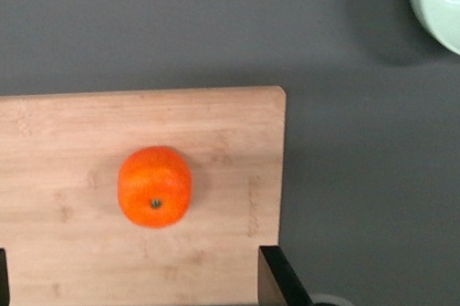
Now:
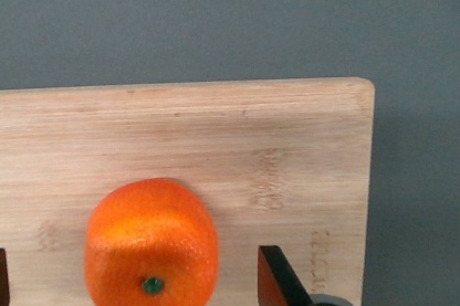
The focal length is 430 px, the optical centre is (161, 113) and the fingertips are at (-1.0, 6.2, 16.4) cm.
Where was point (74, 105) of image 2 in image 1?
[109, 104]
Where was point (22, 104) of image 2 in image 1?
[78, 103]
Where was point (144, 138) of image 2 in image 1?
[150, 123]
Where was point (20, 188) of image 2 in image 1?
[76, 152]
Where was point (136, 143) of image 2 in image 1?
[145, 125]
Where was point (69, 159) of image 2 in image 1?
[105, 135]
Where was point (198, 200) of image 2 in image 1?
[181, 158]
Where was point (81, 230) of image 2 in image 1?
[113, 176]
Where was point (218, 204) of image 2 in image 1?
[193, 161]
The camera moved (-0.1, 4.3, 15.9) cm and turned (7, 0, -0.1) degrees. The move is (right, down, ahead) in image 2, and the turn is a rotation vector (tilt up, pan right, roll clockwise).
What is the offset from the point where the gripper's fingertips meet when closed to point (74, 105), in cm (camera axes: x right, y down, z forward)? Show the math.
Same point in image 1: (109, 104)
Lens distortion: small
Corrected for the turn = (109, 104) rotated by (-7, 0, 0.1) degrees = (109, 157)
Disparity in y = 157 - 105 = 52 px
Pixels from centre = 157 - 113 = 44 px
Depth = (focal length * move down - pixels from centre * move ahead) / disparity = (430 * 4.3 - 44 * 15.9) / 52 = (1849 - 699.6) / 52 = 1149.4 / 52 = 22.1 cm
Right of the camera = (x - centre x) * depth / focal length = (74 - 161) * 22.1 / 430 = -4.5 cm
Down from the camera = (y - centre y) * depth / focal length = (105 - 113) * 22.1 / 430 = -0.4 cm
Offset = (right, down, depth) - fingertips = (-4.5, -0.4, 22.1) - (-1.0, 6.2, 16.4) = (-3.5, -6.6, 5.7) cm
Between the fingers? no
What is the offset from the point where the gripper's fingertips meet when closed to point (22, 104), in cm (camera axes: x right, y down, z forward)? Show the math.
Same point in image 1: (78, 103)
Lens distortion: small
Corrected for the turn = (78, 103) rotated by (-7, 0, 0.1) degrees = (78, 156)
Disparity in x = 78 - 22 = 56 px
Pixels from centre = 78 - 161 = -83 px
Depth = (focal length * move right - pixels from centre * move ahead) / disparity = (430 * (-0.1) - (-83) * 15.9) / 56 = (-43 - (-1319.7)) / 56 = 1276.7 / 56 = 22.8 cm
Right of the camera = (x - centre x) * depth / focal length = (22 - 161) * 22.8 / 430 = -7.4 cm
Down from the camera = (y - centre y) * depth / focal length = (104 - 113) * 22.8 / 430 = -0.5 cm
Offset = (right, down, depth) - fingertips = (-7.4, -0.5, 22.8) - (-1.0, 6.2, 16.4) = (-6.4, -6.7, 6.4) cm
Between the fingers? no
